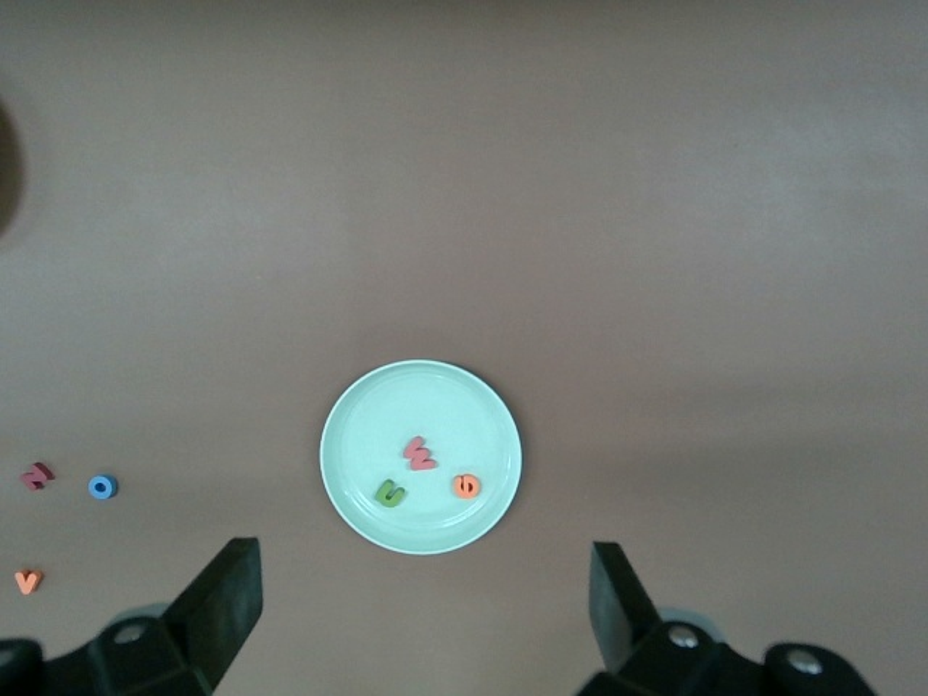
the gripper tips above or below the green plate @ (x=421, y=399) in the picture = below
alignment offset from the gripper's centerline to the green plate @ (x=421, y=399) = left by 0.032 m; down by 0.036 m
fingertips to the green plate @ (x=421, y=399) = 0.401 m
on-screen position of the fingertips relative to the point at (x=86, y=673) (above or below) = above
